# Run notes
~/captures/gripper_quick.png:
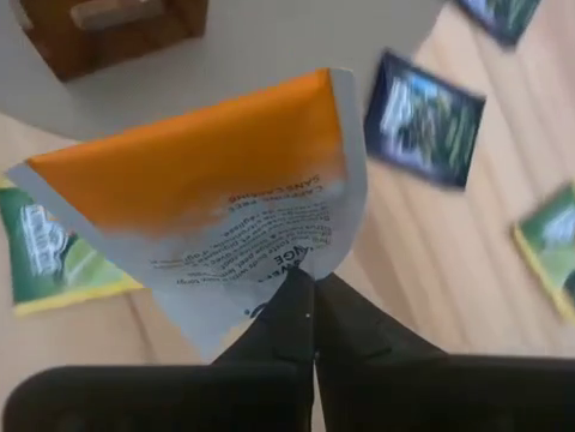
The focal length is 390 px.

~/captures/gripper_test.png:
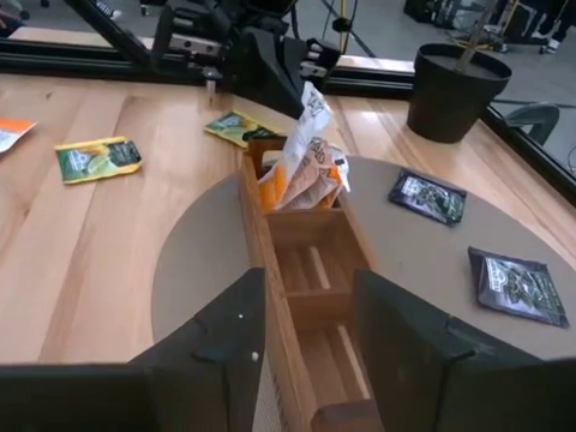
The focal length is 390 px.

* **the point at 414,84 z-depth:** 52 cm.
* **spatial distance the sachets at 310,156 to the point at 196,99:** 28 cm.
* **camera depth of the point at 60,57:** 52 cm.
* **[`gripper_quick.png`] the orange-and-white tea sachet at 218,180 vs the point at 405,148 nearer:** The orange-and-white tea sachet at 218,180.
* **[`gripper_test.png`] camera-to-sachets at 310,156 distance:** 30 cm.
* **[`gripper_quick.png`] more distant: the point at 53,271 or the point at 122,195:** The point at 53,271.
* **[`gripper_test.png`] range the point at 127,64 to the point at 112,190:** 25 cm.
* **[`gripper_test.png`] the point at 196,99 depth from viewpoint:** 52 cm.
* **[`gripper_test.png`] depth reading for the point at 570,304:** 34 cm.
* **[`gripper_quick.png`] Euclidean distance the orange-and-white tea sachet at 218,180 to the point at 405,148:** 17 cm.
